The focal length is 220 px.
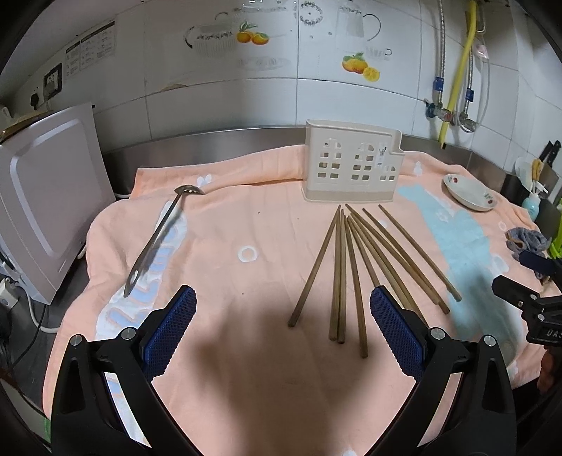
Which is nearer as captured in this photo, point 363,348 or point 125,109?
point 363,348

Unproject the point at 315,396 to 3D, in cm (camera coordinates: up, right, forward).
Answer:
(-14.5, 2.8, 14.2)

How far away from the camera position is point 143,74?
29.6 centimetres

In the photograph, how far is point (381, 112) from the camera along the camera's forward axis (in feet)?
1.42

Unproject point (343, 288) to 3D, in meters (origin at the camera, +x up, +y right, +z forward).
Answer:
(-0.071, 0.070, 0.238)

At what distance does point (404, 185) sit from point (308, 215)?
299 mm

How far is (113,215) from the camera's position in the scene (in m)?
0.27

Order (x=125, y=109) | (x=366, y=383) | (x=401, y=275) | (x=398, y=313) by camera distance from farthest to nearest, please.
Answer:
(x=125, y=109)
(x=401, y=275)
(x=366, y=383)
(x=398, y=313)

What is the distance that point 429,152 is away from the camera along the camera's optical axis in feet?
1.59

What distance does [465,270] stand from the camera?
0.25 metres

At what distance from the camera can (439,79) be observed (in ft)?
1.13

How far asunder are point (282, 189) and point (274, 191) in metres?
0.02

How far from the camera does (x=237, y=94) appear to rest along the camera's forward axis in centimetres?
37.5

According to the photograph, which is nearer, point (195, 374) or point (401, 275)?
point (195, 374)

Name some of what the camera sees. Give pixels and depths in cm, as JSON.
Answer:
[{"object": "spoon", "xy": [150, 242], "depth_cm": 27.2}, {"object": "towel", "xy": [246, 225], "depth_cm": 32.9}, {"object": "holder", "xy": [353, 167], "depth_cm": 35.3}, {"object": "chopsticks", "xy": [342, 270], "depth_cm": 26.0}]

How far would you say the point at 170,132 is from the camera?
0.39 meters

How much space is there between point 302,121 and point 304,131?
0.03 meters

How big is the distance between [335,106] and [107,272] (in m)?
0.53
